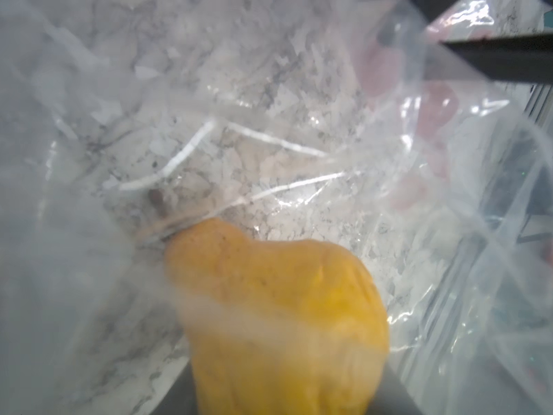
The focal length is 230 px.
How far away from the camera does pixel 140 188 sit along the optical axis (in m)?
0.09

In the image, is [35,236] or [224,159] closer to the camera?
[35,236]

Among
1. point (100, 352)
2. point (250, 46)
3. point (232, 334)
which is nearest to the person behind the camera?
point (232, 334)

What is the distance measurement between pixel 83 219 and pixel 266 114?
86 millimetres

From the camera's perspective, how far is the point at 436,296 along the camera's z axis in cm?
25.0

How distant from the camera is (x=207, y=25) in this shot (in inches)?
3.87

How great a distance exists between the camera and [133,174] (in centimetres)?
8.9

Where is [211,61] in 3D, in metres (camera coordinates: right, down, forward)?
(-0.028, -0.058, 0.101)

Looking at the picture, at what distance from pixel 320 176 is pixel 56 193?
0.12 m

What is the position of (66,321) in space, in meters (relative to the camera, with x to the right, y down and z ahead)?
(-0.074, 0.038, 0.082)

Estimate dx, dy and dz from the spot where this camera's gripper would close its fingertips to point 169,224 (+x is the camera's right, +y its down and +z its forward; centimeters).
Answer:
(-4.5, -4.5, 0.3)

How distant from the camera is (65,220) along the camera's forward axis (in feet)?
0.26

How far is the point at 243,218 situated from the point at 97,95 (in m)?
0.07

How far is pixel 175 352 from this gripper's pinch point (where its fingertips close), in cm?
4.8

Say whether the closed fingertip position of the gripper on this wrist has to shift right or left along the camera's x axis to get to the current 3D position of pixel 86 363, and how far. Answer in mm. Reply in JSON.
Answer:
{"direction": "left", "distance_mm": 72}

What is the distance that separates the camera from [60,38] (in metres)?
0.07

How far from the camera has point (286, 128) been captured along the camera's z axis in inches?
4.90

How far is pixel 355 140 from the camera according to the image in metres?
0.15

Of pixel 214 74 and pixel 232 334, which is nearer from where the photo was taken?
pixel 232 334

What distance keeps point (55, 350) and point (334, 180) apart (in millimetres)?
146

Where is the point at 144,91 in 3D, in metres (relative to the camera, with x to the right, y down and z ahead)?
(-0.049, -0.041, 0.088)

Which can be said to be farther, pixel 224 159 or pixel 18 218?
pixel 224 159

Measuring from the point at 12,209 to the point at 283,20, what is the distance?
13.0cm

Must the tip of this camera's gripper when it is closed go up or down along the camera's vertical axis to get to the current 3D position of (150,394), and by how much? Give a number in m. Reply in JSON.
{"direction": "down", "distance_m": 0.024}

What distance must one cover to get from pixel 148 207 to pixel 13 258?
0.132ft

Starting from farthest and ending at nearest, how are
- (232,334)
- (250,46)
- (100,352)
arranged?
(250,46) → (100,352) → (232,334)

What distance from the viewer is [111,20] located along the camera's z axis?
0.267 feet
